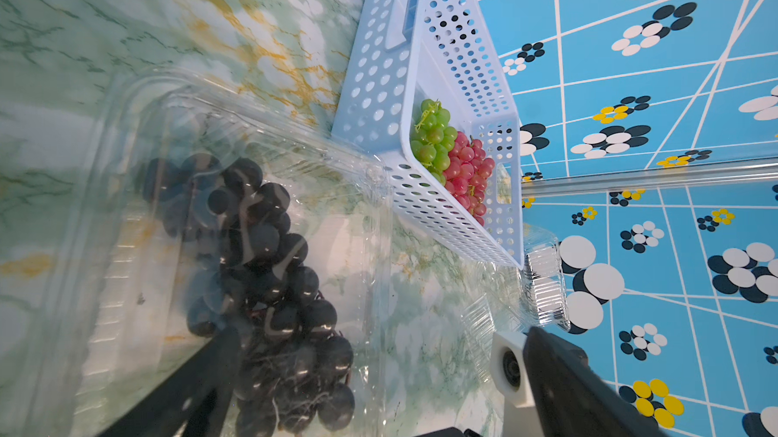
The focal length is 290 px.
Along the gripper's pointing direction, the container at [138, 274] lies ahead of the fingertips by 4 cm.
Taken left-right from the claw, the container at [138, 274] is located 11 cm to the left.
Relative to the jaws and in their own frame, the basket at [403, 17] is 2 cm to the right, 9 cm up and 20 cm forward.
